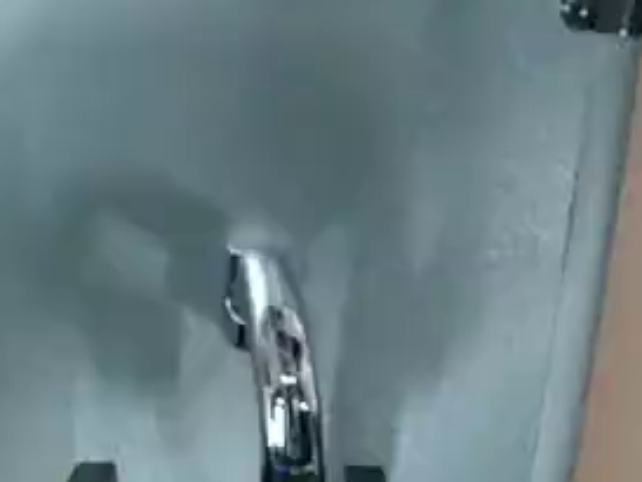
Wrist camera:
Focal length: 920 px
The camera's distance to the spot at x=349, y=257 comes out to 177 millimeters.
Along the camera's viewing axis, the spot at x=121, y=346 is 176 millimeters out.
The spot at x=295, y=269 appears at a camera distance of 176 millimeters.
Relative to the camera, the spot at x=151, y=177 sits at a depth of 168 millimeters.
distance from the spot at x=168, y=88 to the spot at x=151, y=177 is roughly 17 millimeters
